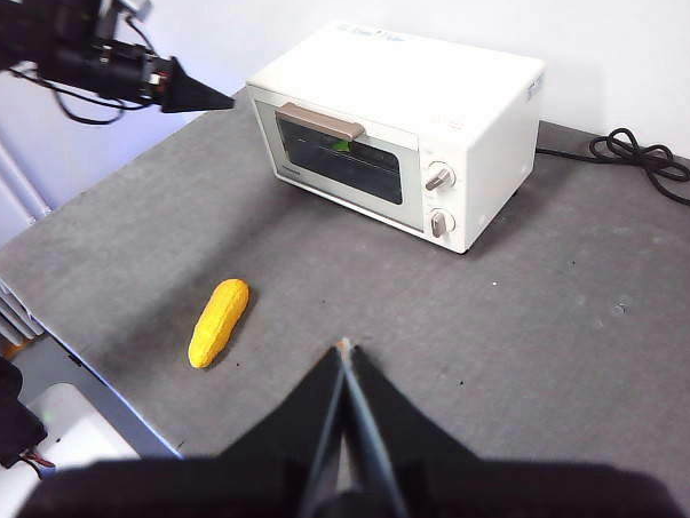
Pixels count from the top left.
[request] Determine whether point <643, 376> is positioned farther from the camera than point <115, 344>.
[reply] No.
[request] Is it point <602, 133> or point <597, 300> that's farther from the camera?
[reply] Point <602, 133>.
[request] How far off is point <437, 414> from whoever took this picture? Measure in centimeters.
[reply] About 57.6 cm.
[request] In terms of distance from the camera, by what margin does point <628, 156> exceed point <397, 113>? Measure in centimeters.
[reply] About 17.1 cm.
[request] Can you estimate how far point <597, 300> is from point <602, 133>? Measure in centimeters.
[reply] About 34.7 cm.
